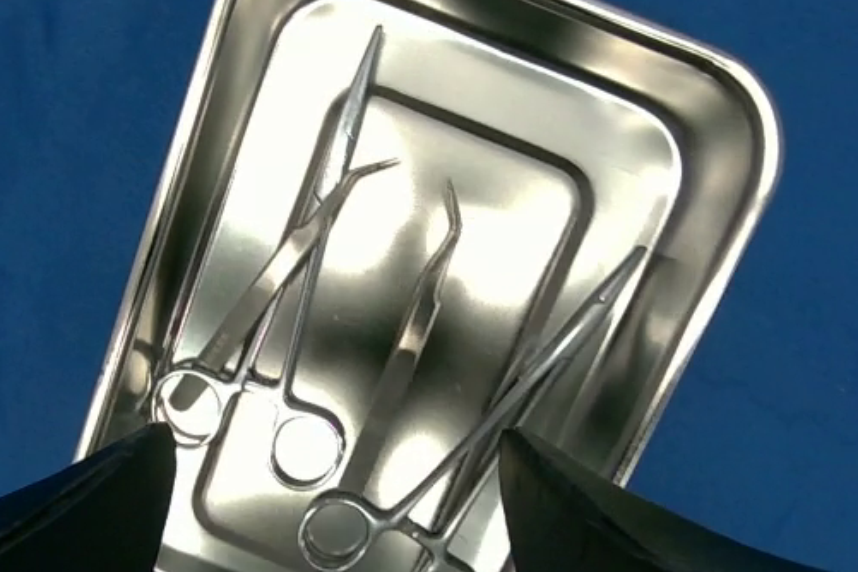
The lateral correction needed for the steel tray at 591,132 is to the right.
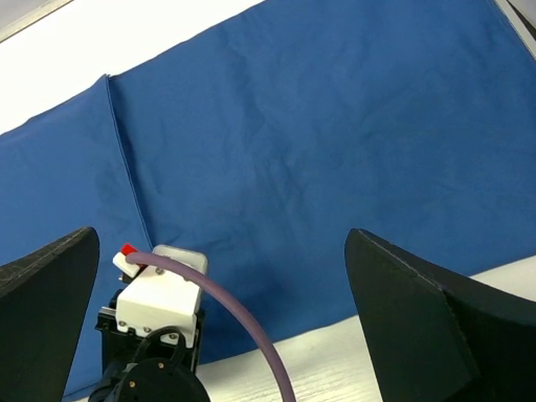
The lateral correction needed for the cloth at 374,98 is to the right.
